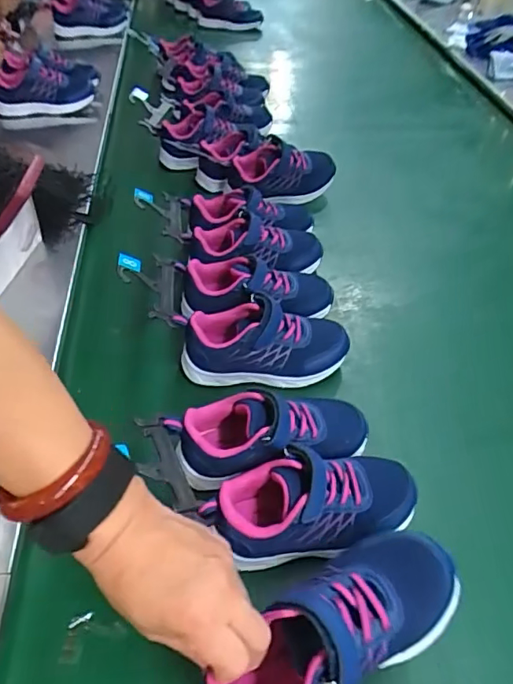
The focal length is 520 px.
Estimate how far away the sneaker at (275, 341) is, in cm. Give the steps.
Edges: (184, 340), (349, 342)
Real size parallel to the image plane ≈ 17.1 cm
Size in pixels = √((349 - 184)² + (342 - 340)²) = 165 px
Depth = focal length · real size / size in pixels = 520 · 17.1 / 165 = 53.9 cm
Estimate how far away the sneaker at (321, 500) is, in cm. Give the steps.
Edges: (219, 534), (404, 465)
Real size parallel to the image plane ≈ 15.9 cm
Size in pixels = √((404 - 219)² + (534 - 465)²) = 197 px
Depth = focal length · real size / size in pixels = 520 · 15.9 / 197 = 42.0 cm
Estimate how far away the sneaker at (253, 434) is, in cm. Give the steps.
Edges: (177, 456), (360, 411)
Real size parallel to the image plane ≈ 16.5 cm
Size in pixels = √((360 - 177)² + (456 - 411)²) = 188 px
Depth = focal length · real size / size in pixels = 520 · 16.5 / 188 = 45.6 cm
